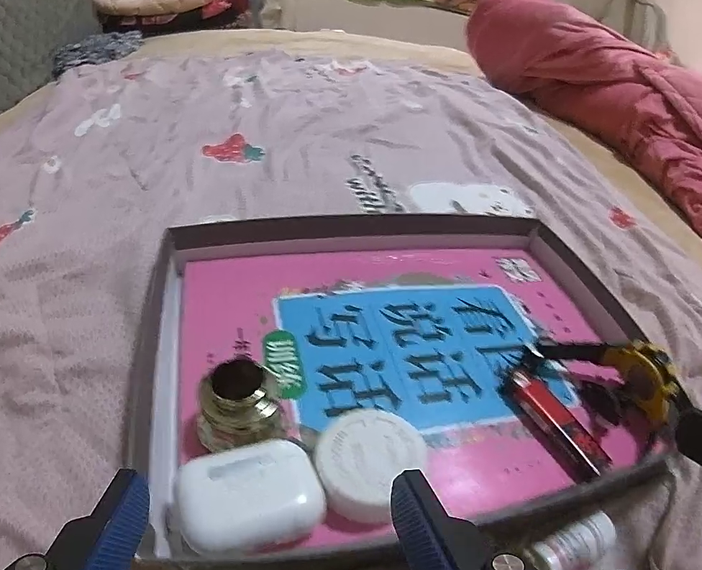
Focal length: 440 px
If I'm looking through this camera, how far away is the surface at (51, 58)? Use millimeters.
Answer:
936 mm
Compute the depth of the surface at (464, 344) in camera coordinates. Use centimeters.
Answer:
26.6 cm
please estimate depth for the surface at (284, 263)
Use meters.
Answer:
0.311 m
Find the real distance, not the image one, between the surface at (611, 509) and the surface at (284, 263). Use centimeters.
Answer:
26.2 cm
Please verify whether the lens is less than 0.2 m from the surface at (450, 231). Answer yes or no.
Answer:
No
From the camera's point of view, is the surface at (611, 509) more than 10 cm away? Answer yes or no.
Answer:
Yes
